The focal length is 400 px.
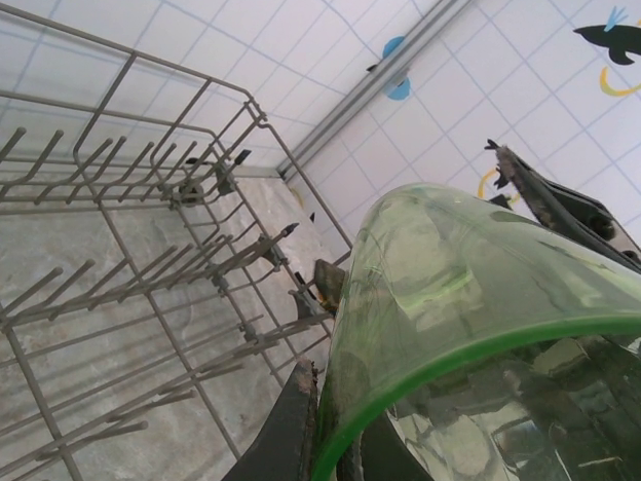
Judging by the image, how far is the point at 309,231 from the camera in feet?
2.409

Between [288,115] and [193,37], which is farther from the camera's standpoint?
[288,115]

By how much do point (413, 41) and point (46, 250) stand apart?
63.3 cm

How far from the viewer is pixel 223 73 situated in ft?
1.663

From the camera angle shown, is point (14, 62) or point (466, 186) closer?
point (14, 62)

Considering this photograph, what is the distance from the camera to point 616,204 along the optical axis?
2.008 ft

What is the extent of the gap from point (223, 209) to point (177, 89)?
6.76 inches

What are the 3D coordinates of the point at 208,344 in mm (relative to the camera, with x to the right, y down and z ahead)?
(-117, 108, 416)

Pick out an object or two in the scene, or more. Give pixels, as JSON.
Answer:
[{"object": "cup", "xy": [477, 303]}]

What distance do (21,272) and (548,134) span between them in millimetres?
715

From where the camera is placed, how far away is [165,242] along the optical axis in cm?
46.2

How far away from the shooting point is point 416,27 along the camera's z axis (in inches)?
26.89

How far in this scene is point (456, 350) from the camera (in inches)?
2.65

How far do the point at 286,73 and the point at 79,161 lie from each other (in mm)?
303

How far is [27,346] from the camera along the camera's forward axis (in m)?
0.296

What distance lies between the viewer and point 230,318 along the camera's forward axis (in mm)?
461

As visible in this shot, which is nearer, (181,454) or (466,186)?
(181,454)

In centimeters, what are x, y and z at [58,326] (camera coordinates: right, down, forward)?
(-21.0, 6.9, 31.9)
